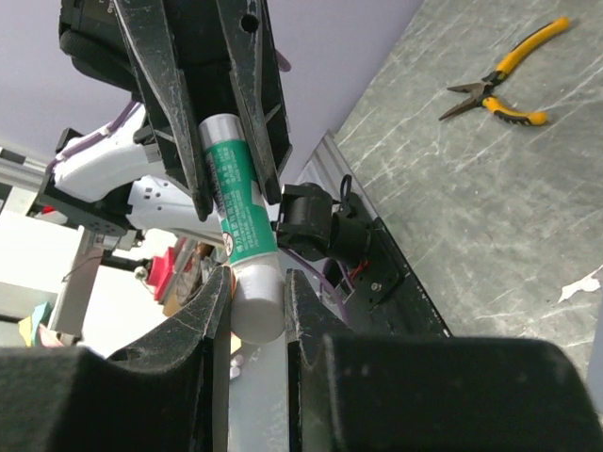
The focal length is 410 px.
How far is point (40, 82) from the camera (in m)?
0.707
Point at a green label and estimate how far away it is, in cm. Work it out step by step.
Pixel: (248, 234)
Edges: (222, 142), (253, 256)
Size in the image = √((253 − 222)² + (256 − 142)²) = 118 px
Real size ≈ 4.6 cm
Depth = focal length × real size / size in the image = 410 × 4.6 / 118 = 16.0 cm
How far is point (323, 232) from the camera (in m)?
0.511
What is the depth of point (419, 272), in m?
0.492
